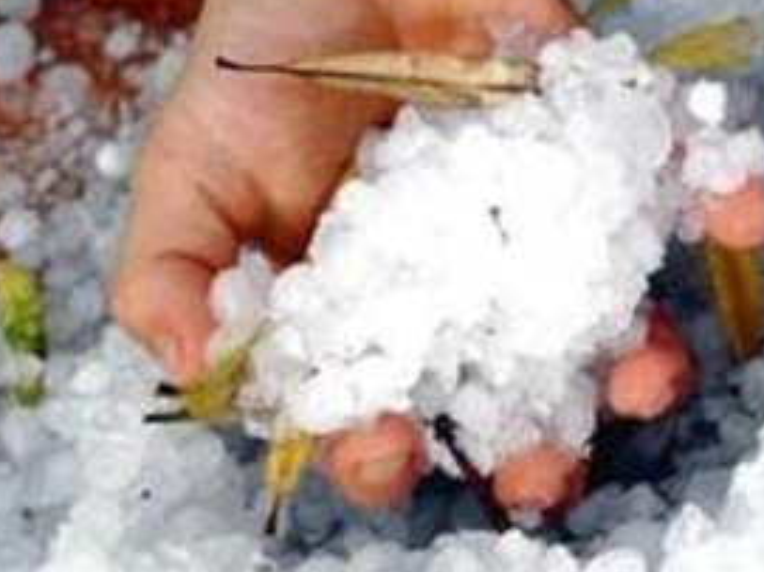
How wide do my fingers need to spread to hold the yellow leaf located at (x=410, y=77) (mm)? Close to 9 millimeters.
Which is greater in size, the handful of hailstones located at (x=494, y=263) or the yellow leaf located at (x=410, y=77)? my pick is the handful of hailstones
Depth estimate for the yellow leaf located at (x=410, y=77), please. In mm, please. It's 904 millimeters away.
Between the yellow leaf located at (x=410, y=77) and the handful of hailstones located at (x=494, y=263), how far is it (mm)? I'd say 59 millimeters.
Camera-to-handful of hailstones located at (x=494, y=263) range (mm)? The camera is 862 millimeters from the handful of hailstones located at (x=494, y=263).
